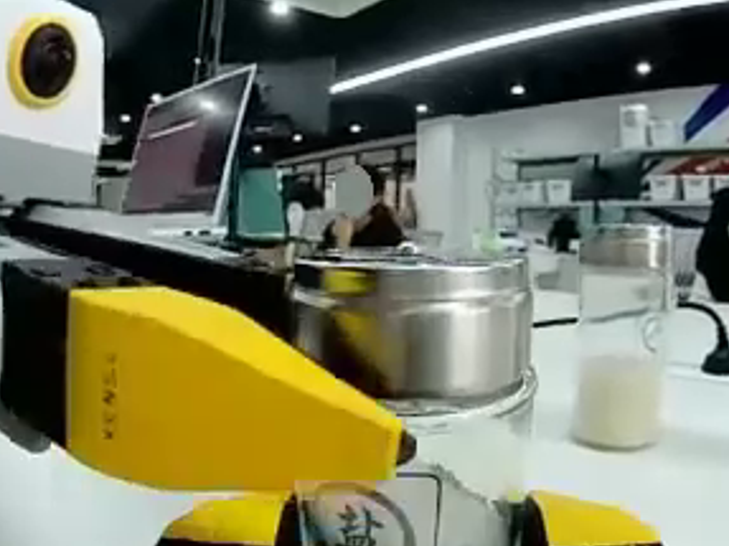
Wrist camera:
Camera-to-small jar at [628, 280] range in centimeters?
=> 25.9 centimetres.
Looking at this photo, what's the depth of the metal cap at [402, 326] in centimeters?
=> 8.4 centimetres.
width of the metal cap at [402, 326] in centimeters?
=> 2.3 centimetres.
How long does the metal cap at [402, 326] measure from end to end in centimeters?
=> 4.1 centimetres.
